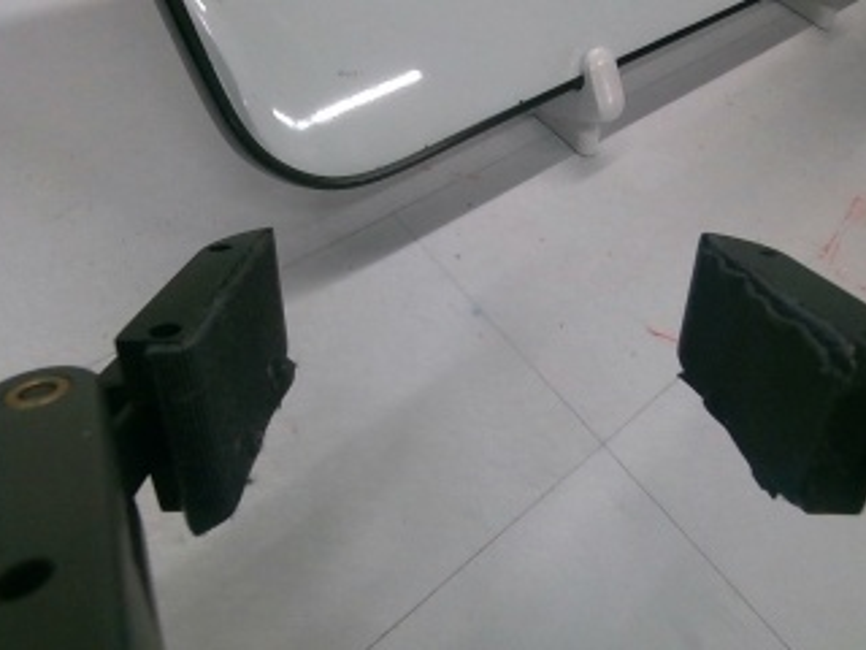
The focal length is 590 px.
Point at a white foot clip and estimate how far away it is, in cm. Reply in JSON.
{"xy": [585, 106], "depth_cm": 19.1}
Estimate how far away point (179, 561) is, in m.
0.125
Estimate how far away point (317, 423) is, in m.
0.145
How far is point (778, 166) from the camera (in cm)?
22.1
